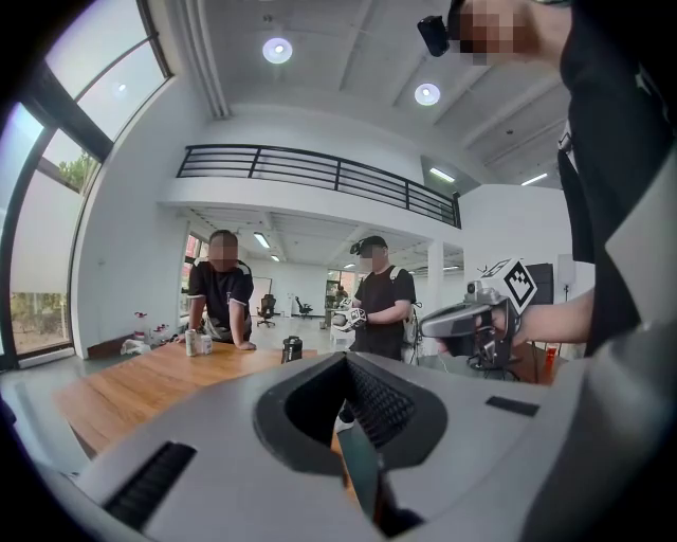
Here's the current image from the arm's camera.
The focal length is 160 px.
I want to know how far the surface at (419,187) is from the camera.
roughly 3.10 metres
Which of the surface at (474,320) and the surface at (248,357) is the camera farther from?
the surface at (248,357)
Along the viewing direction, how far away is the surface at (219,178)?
roughly 2.00 metres
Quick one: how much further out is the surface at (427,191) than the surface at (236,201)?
roughly 1.10 metres
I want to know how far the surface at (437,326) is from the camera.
roughly 0.20 metres
